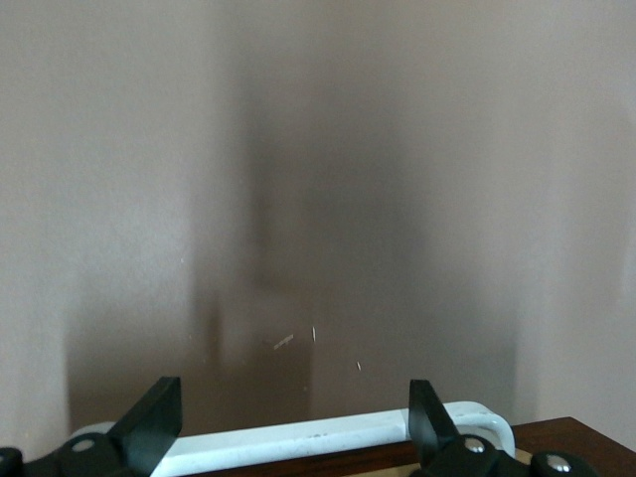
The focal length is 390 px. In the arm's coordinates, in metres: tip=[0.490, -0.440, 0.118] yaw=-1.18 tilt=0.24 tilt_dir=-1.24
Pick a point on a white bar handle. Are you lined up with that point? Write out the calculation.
White bar handle: pixel (328, 437)
Where the gripper would land: (265, 309)
Error right in the image ~ 0.010 m
Error up in the image ~ -0.017 m
Image right, in the arm's axes = (cos(yaw), sin(yaw)) = (cos(-1.18), sin(-1.18)) = (0.381, -0.925)
Image up, in the arm's axes = (-sin(yaw), cos(yaw)) = (0.925, 0.381)
Move = error right * image right + error up * image up = 0.010 * (0.381, -0.925) + (-0.017) * (0.925, 0.381) = (-0.012, -0.016) m
New position = tip + move = (0.490, -0.440) + (-0.012, -0.016) = (0.478, -0.456) m
Length of the move = sqrt((-0.012)**2 + (-0.016)**2) = 0.02000 m
Lined up (within 0.02 m)? 0.02000 >= 0.02, so no
